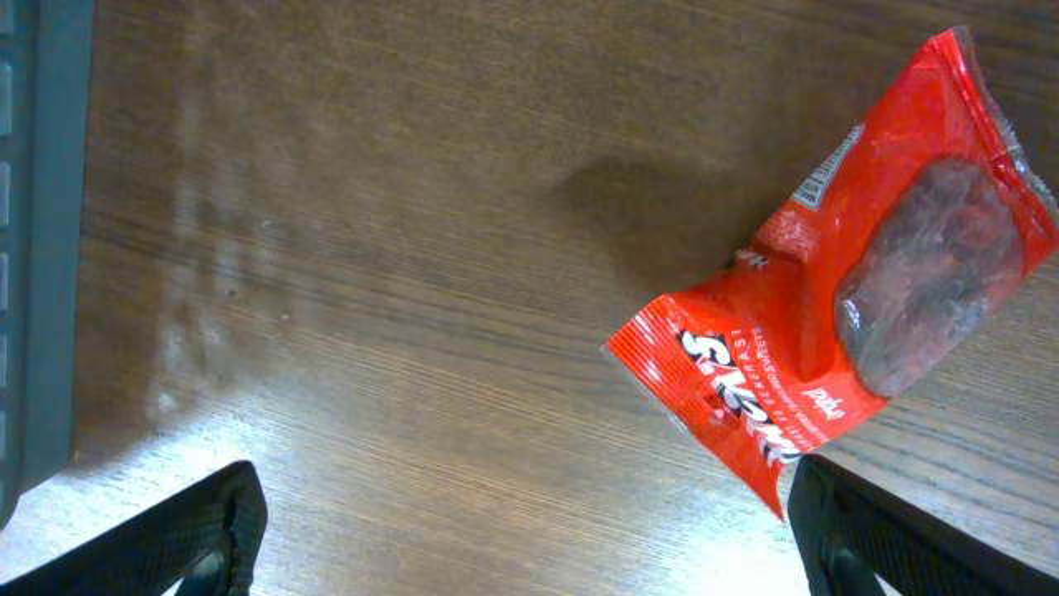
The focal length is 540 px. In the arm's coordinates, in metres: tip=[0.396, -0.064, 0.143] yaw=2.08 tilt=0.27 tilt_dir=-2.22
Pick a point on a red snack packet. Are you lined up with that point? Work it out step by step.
Red snack packet: pixel (844, 315)
Where the gripper would land: (566, 305)
Error right in the image ≈ 0.094 m
Error up in the image ≈ 0.013 m
Image right, in the arm's axes = (cos(yaw), sin(yaw)) = (cos(2.08), sin(2.08)) = (-0.487, 0.873)
Image up, in the arm's axes = (-sin(yaw), cos(yaw)) = (-0.873, -0.487)
Move = error right * image right + error up * image up = 0.094 * (-0.487, 0.873) + 0.013 * (-0.873, -0.487) = (-0.057, 0.076) m
Target = tip + move = (0.396, -0.064) + (-0.057, 0.076) = (0.339, 0.012) m
Distance to move = sqrt((-0.057)^2 + 0.076^2) = 0.095 m
Lined up (within 0.02 m)? 0.095 >= 0.02, so no
